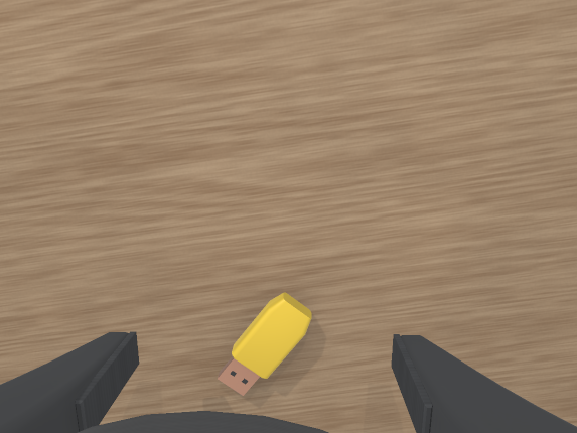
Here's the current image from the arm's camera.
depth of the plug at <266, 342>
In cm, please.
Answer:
Looks like 14.6 centimeters.
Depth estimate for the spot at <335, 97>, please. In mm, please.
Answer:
I'd say 136 millimeters.
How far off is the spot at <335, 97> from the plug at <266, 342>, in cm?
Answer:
Around 8.7 centimeters.
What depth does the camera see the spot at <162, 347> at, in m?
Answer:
I'd estimate 0.157 meters.
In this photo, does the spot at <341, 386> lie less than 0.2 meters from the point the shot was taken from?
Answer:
yes
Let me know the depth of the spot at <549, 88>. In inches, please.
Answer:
5.3 inches, roughly.
